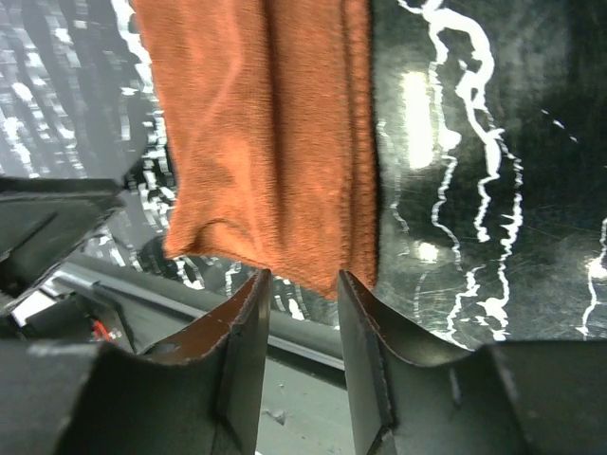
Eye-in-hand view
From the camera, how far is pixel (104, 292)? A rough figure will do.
Depth: 42 centimeters.

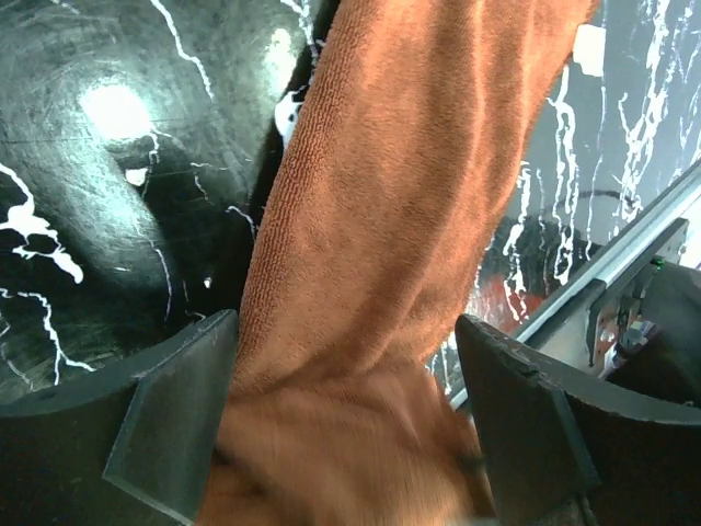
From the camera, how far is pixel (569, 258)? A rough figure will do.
Depth: 33 centimeters.

